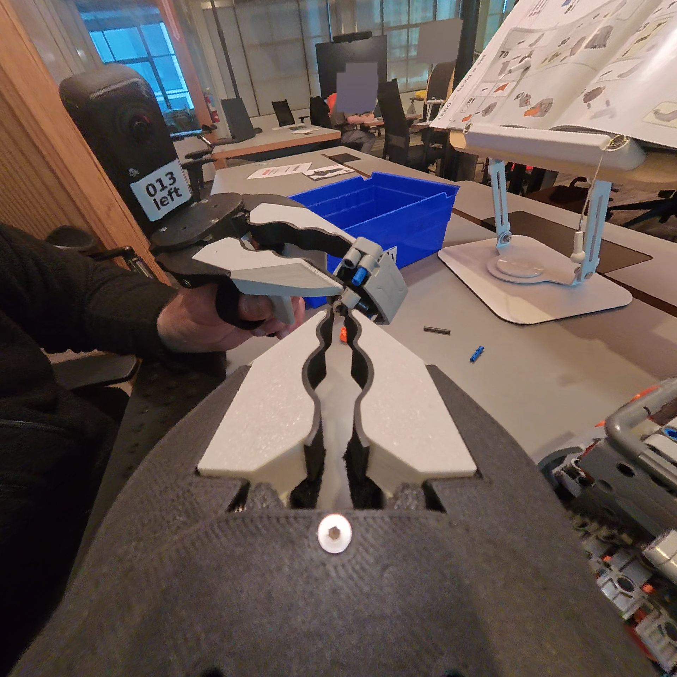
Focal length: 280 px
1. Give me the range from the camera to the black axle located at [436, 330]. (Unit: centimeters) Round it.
About 35cm
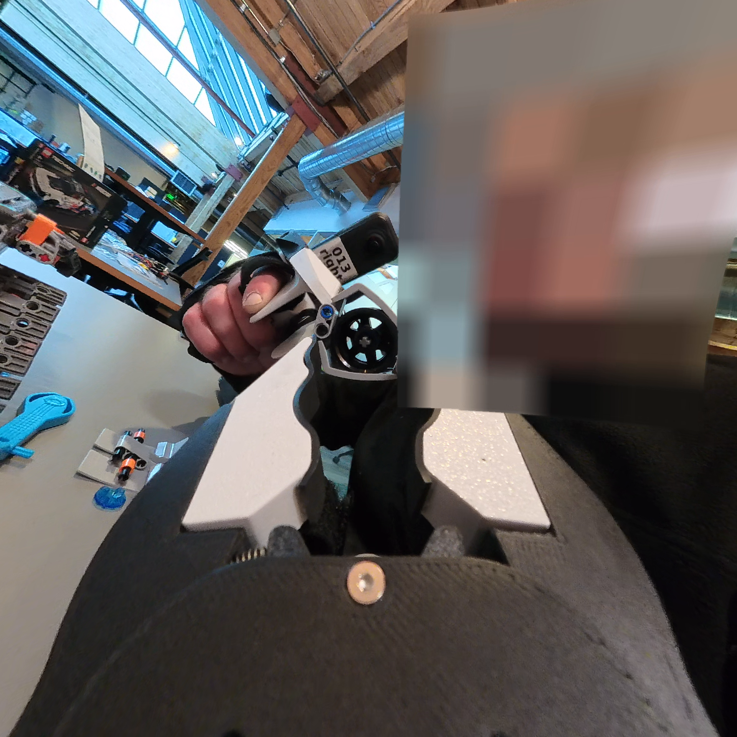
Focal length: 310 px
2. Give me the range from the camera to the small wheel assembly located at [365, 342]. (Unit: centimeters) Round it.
About 15cm
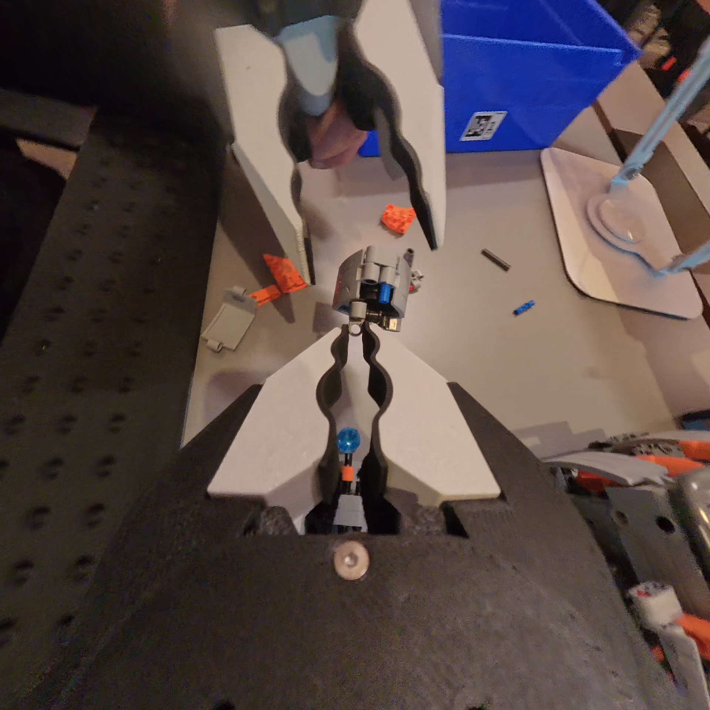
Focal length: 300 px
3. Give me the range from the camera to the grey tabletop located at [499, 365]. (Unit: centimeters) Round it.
About 25cm
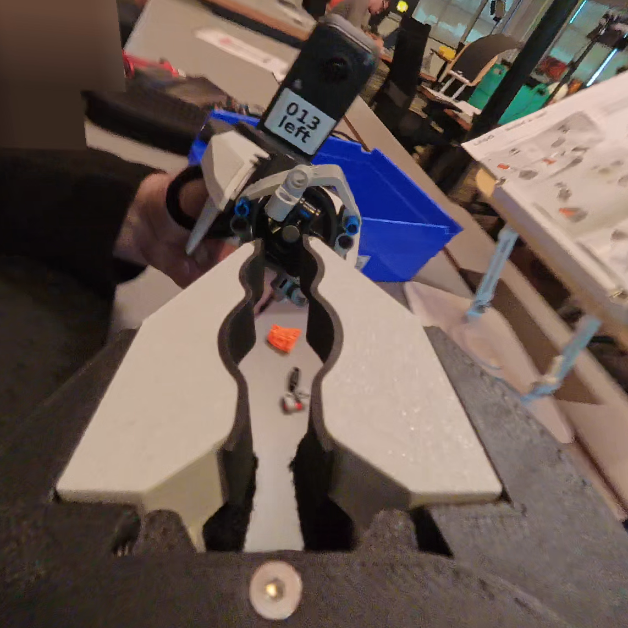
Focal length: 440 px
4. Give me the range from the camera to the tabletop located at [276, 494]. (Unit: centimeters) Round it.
About 32cm
